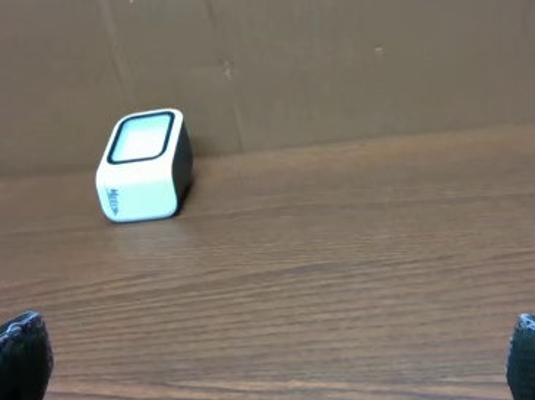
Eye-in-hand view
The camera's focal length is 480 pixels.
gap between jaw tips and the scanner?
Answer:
I'd put it at 44.4 centimeters.
